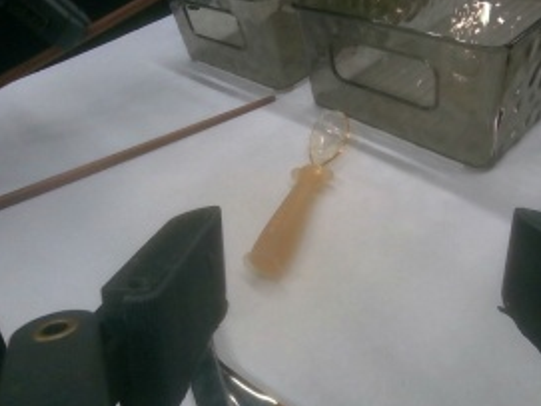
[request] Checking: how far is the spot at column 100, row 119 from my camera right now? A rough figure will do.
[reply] 398mm
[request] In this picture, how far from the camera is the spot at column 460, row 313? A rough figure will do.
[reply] 184mm
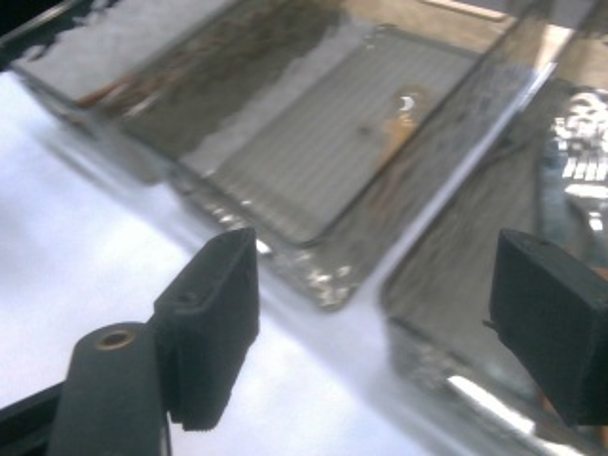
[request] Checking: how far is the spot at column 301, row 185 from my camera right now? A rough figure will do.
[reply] 295mm
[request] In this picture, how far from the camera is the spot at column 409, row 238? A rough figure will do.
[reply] 253mm
